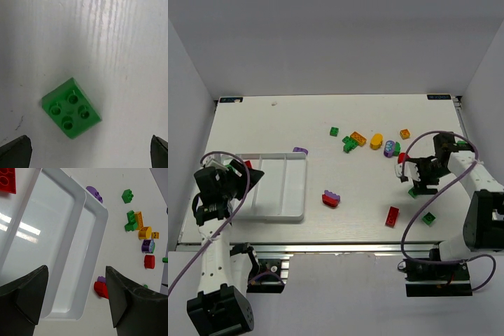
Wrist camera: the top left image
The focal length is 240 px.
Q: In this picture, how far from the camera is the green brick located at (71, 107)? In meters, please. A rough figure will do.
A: about 0.19 meters
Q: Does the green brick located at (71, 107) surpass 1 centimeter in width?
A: yes
